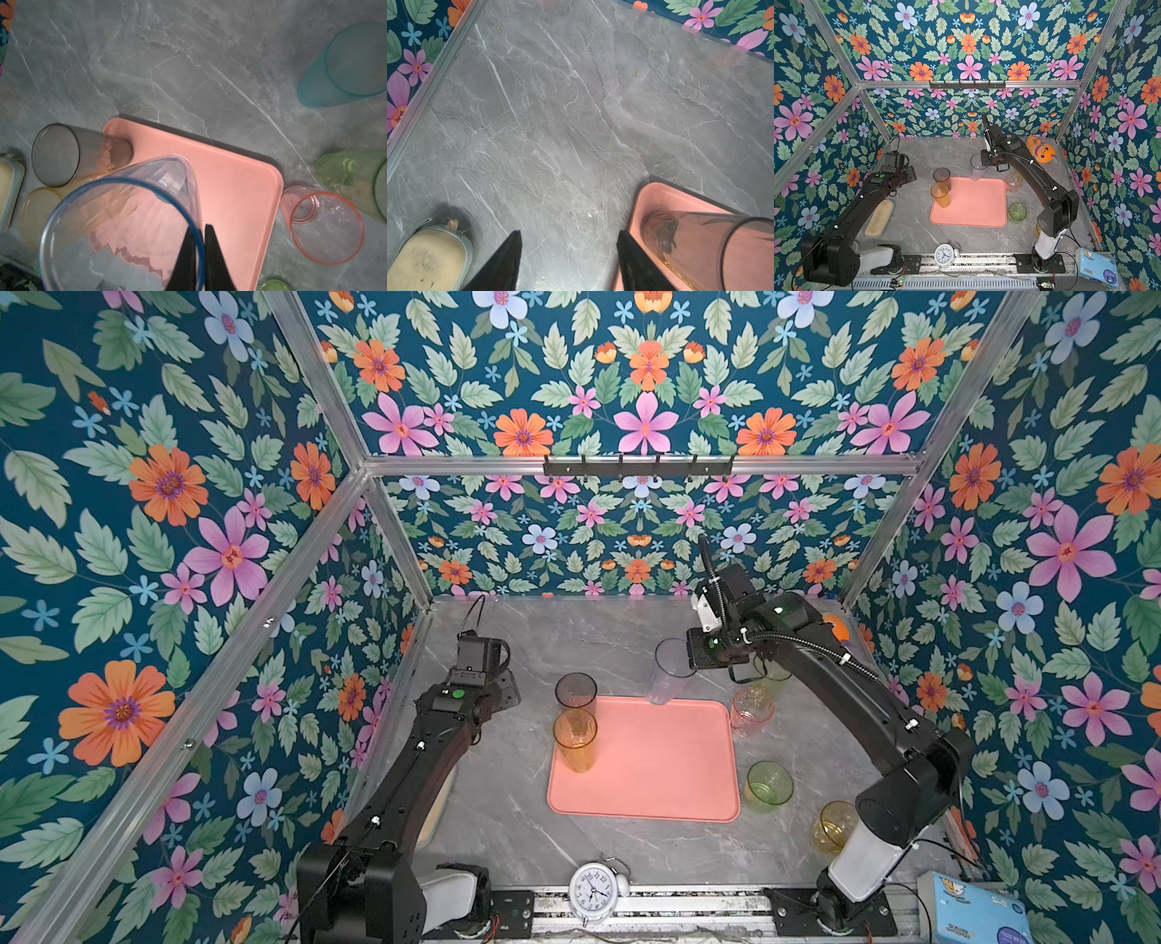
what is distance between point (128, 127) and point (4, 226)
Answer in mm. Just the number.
396
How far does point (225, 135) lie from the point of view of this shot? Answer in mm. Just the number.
321
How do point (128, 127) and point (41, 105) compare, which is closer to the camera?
point (128, 127)
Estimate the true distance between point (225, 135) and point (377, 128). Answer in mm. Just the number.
251
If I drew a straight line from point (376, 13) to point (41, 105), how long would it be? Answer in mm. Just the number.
728
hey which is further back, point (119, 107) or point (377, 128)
point (119, 107)
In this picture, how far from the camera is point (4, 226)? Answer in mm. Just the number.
412
